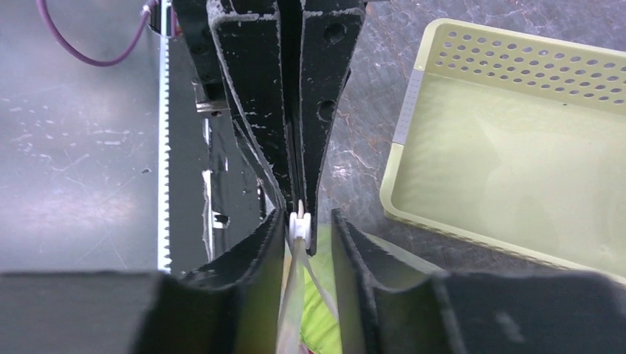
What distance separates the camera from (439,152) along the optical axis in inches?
14.56

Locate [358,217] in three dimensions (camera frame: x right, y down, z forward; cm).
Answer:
(5.3, 4.4, 36.3)

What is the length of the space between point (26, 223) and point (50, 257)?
0.060 m

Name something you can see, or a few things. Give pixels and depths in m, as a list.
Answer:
- white slider [299,223]: 0.152 m

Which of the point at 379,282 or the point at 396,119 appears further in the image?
the point at 396,119

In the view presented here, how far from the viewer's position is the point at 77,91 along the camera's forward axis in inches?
17.40

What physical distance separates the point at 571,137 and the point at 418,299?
430 mm

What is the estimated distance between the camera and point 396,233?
0.354 m

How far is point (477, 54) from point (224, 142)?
12.10 inches

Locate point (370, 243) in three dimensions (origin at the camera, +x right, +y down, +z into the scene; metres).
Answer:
(0.019, 0.020, 0.099)

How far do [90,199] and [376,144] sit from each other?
0.363 m

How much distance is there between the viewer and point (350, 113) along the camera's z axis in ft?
1.297

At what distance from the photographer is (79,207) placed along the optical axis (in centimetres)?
39.7

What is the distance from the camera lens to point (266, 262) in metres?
0.086

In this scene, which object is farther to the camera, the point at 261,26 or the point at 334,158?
the point at 334,158

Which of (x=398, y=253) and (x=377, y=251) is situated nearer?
(x=377, y=251)

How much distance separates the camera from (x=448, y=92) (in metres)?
0.387

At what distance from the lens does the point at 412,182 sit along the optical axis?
36.4 cm
